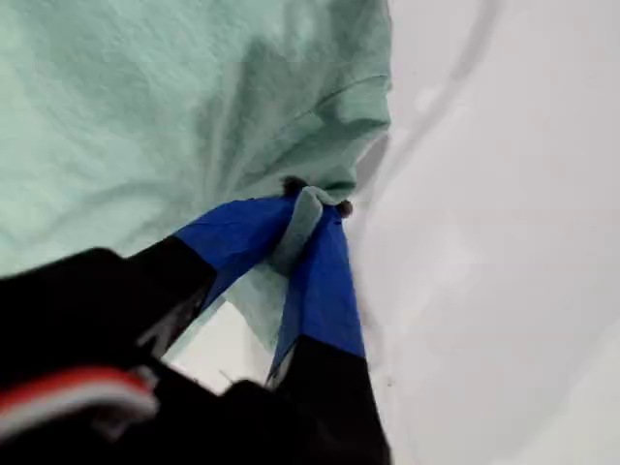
Which has the larger distance to the camera, pixel x=557, y=100 or pixel x=498, y=437?
pixel x=498, y=437
Which has the larger distance to the camera, pixel x=513, y=429 or pixel x=419, y=227?
pixel x=513, y=429
How far is pixel x=450, y=393 from where the picture was taken?
about 30.0 cm
What's the z-distance of pixel x=436, y=340 from the camera?
about 28.3 cm
What's the range from the camera to pixel x=430, y=323?
about 27.8 cm
Say how far pixel x=450, y=393 is from pixel x=513, y=429.
about 4.6 cm
